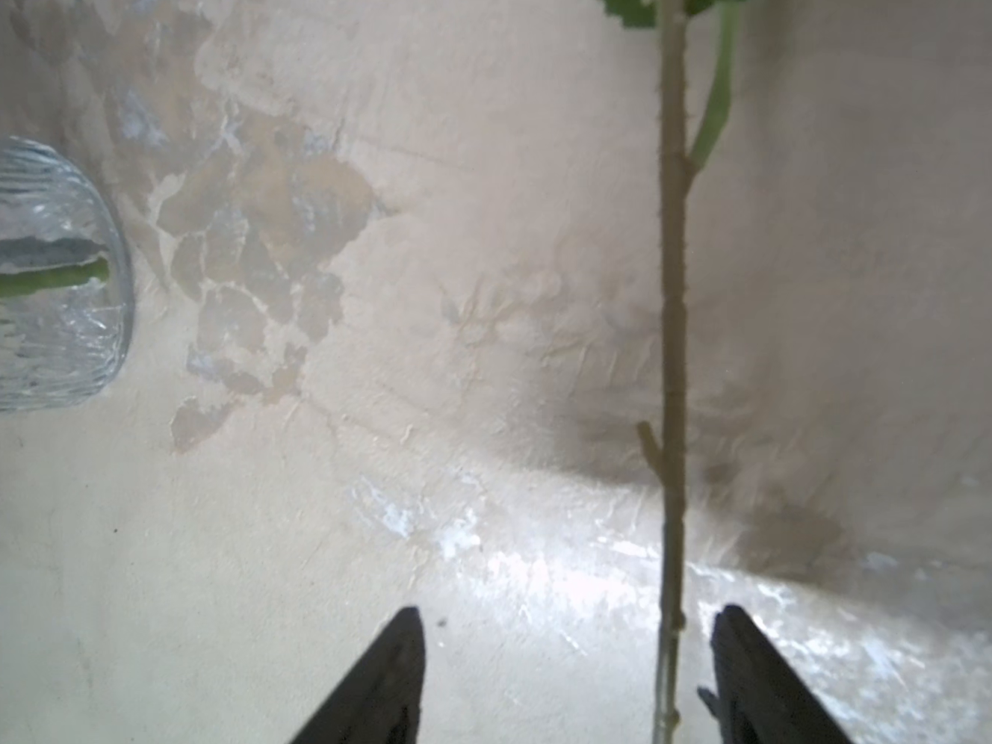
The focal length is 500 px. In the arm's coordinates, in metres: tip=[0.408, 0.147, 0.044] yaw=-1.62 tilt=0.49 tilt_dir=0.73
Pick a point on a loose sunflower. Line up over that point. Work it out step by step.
Loose sunflower: at (674, 300)
Where the gripper would land: (612, 569)
Gap right in the picture ≈ 0.013 m
Gap up in the picture ≈ 0.061 m
Picture right, in the arm's axes = (cos(yaw), sin(yaw)) = (cos(-1.62), sin(-1.62)) = (-0.049, -0.999)
Picture up, in the arm's axes = (-sin(yaw), cos(yaw)) = (0.999, -0.049)
Move = gap right · picture right + gap up · picture up = 0.013 · (-0.049, -0.999) + 0.061 · (0.999, -0.049) = (0.060, -0.016) m
Goal = tip + move = (0.408, 0.147) + (0.060, -0.016) = (0.468, 0.131) m
Length of the move = √(0.060² + (-0.016)²) = 0.062 m
Lined up already (within 0.02 m)? 0.062 ≥ 0.02, so no
